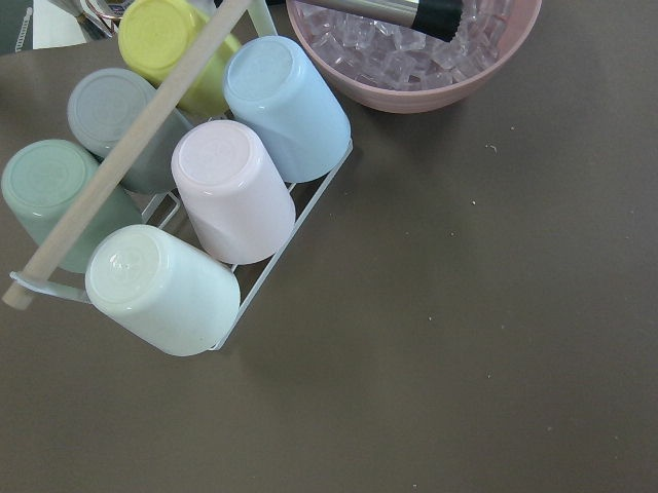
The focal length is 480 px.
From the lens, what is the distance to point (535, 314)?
1.315ft

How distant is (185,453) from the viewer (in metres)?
0.405

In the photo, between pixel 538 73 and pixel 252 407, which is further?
pixel 538 73

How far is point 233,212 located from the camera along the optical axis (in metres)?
0.293

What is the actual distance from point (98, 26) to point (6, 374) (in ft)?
1.307

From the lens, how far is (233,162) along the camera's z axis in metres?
0.284

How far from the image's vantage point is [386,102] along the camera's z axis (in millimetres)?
374

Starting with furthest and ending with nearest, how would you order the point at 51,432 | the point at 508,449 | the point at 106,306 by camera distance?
the point at 51,432
the point at 508,449
the point at 106,306

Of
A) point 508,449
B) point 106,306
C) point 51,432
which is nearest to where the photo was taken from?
point 106,306

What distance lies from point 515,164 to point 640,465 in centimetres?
26.3

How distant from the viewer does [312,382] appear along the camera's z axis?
40.7cm

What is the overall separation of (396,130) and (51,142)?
28.2cm

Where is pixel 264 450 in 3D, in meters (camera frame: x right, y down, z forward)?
(-0.054, 0.168, 0.400)

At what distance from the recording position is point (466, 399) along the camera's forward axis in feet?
1.288

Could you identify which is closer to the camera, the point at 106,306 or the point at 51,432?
the point at 106,306

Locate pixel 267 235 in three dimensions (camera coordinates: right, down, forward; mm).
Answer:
(-42, -9, 325)

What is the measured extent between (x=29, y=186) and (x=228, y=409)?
9.18 inches

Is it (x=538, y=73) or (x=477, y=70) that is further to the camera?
(x=538, y=73)

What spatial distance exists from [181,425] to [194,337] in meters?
0.141

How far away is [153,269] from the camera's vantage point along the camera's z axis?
0.272 metres

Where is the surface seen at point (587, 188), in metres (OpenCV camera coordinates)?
(0.226, -0.053, 0.419)

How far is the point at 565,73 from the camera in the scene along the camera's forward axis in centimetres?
44.3

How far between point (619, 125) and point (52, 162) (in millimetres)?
455
